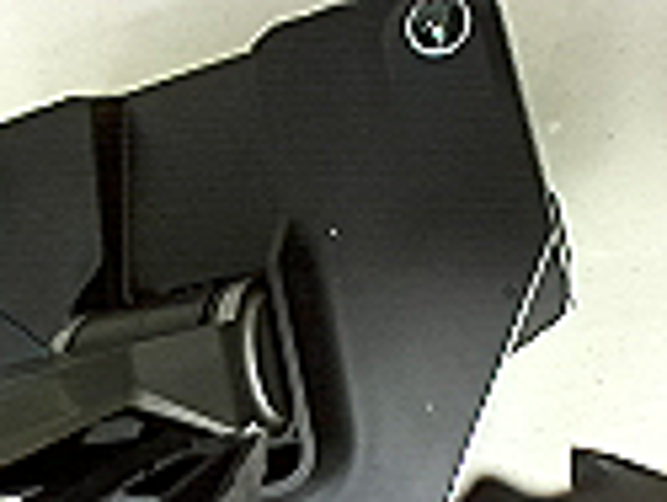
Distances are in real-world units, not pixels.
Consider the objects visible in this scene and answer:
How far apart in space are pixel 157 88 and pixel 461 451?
489 millimetres

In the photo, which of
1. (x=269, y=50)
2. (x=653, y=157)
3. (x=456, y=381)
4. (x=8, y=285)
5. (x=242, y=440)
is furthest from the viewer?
(x=653, y=157)

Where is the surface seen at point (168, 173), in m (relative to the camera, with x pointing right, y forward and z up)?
(-0.177, 0.524, 0.083)

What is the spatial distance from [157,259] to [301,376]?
0.219 m

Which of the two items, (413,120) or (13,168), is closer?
(413,120)

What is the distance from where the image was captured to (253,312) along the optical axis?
35.9cm

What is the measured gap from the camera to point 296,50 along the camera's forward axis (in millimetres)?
444

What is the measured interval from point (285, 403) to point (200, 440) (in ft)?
0.250

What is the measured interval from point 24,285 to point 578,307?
0.670 metres

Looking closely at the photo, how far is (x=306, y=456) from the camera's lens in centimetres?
37.8

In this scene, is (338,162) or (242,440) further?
(338,162)

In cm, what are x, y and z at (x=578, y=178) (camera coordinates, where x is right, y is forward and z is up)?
(33.4, 64.2, 9.8)

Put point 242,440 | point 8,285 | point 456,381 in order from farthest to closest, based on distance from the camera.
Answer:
point 8,285
point 456,381
point 242,440

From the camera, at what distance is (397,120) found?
415 mm

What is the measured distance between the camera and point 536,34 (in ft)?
2.104

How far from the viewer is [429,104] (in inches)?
16.11

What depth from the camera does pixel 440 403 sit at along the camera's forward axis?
380 millimetres

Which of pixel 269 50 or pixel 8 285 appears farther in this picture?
pixel 8 285

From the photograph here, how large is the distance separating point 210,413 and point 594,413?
56.1 cm

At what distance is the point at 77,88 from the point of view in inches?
32.60

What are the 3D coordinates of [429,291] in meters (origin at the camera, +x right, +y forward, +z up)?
(0.079, 0.394, -0.033)

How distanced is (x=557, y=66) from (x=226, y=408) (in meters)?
0.604

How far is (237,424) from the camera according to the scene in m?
0.332
